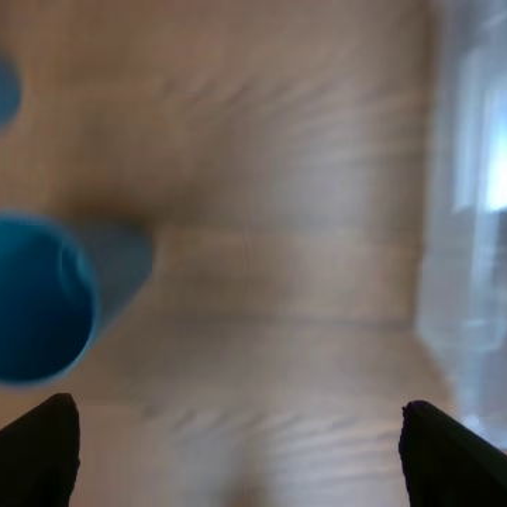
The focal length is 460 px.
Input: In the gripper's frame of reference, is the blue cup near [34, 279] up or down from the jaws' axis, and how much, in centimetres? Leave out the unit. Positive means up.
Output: -9.6
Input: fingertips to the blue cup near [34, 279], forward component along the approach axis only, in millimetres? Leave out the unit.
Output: 230
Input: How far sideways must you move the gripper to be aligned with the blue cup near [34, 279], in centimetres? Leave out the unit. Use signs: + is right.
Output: -15.9
